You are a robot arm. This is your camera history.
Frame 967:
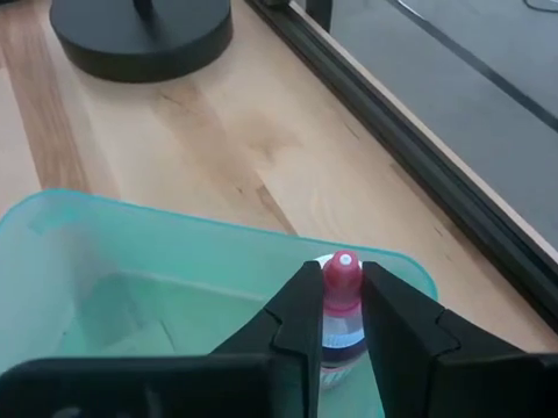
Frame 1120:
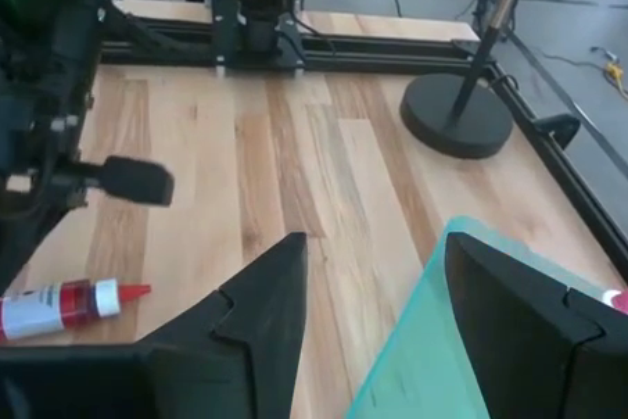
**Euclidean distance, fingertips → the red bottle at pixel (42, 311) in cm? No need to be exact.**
32 cm.

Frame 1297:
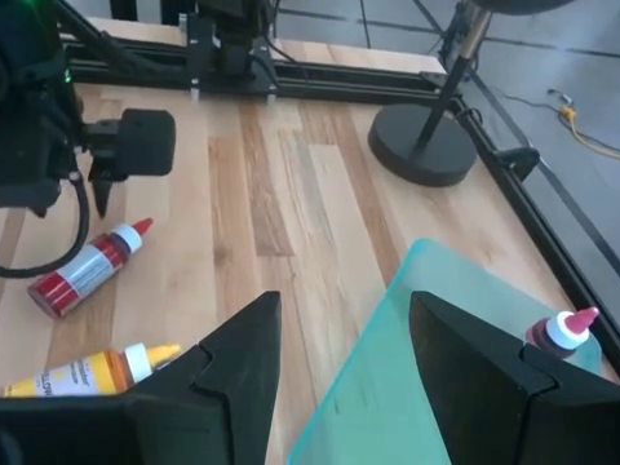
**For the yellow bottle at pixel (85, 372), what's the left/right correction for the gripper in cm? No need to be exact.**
Left: 17 cm.

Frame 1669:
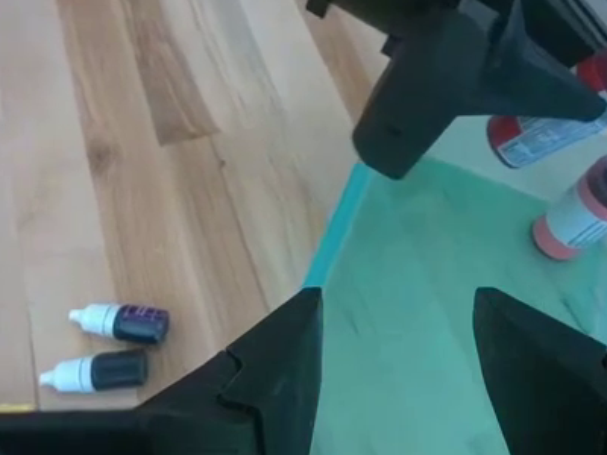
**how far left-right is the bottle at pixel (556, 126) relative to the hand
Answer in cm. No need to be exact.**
Right: 9 cm.

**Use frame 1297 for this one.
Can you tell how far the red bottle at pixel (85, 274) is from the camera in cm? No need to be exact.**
35 cm.

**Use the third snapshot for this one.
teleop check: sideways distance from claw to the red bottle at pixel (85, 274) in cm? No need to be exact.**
Left: 19 cm.

